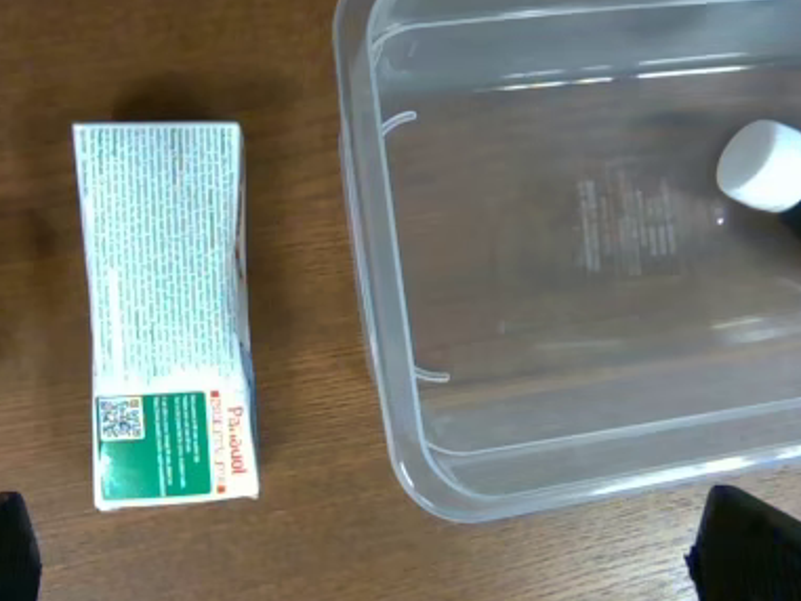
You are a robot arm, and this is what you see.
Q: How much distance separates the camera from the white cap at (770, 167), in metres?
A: The white cap at (770, 167) sits about 0.244 metres away.
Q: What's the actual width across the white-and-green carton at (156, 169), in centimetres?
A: Something like 4.7 centimetres.
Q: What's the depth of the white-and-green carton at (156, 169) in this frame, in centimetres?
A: 20.9 centimetres or so.
